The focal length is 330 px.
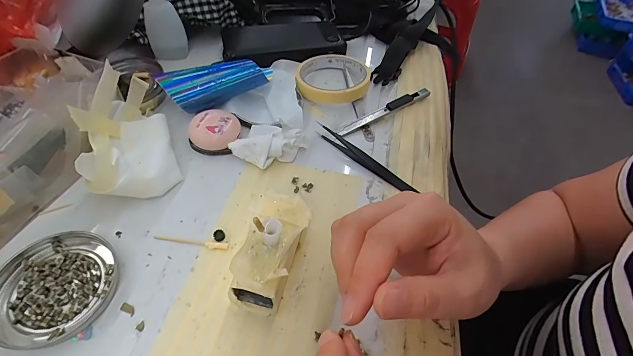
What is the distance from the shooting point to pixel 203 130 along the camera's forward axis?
310mm

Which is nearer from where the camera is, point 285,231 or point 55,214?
point 285,231

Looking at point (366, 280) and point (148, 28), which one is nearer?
point (366, 280)

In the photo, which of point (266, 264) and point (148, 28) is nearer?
point (266, 264)

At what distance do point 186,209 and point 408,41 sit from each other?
361mm

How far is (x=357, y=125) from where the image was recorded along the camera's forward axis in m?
0.356

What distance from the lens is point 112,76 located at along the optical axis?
27.7 centimetres

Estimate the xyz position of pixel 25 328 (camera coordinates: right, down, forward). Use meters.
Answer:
(-0.187, 0.097, 0.212)

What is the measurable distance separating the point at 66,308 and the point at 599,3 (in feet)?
9.764

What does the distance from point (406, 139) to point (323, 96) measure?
10.3 centimetres

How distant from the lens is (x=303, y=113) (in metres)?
0.356

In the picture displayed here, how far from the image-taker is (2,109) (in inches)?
11.05

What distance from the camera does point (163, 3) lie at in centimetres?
38.2

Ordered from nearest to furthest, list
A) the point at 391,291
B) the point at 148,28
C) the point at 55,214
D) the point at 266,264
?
the point at 391,291 < the point at 266,264 < the point at 55,214 < the point at 148,28

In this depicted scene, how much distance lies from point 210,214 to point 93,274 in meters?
0.091

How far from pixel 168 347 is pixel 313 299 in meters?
0.100

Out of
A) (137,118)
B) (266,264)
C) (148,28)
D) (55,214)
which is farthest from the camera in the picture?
(148,28)

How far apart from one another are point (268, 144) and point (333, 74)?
0.548 ft

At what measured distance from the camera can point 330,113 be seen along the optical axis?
0.374m

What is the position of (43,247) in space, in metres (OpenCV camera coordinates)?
(-0.206, 0.053, 0.248)

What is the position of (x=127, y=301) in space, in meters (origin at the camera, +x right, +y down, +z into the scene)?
(-0.132, 0.086, 0.230)

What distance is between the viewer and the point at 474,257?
0.598 ft

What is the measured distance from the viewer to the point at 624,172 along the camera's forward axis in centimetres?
25.0
